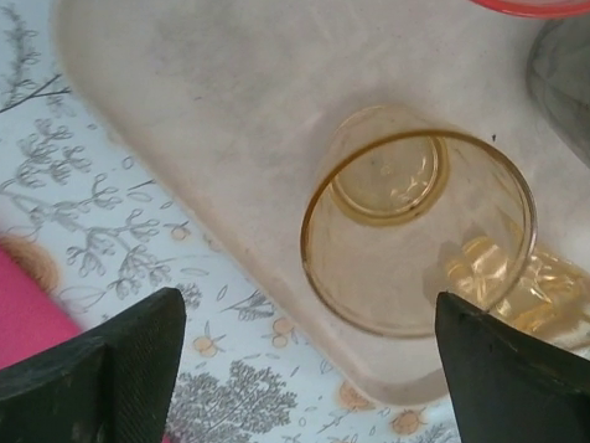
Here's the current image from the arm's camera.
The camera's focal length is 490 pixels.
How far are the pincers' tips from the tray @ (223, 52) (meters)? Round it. 0.11
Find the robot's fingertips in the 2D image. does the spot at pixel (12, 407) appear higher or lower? lower
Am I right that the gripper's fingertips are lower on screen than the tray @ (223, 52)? yes
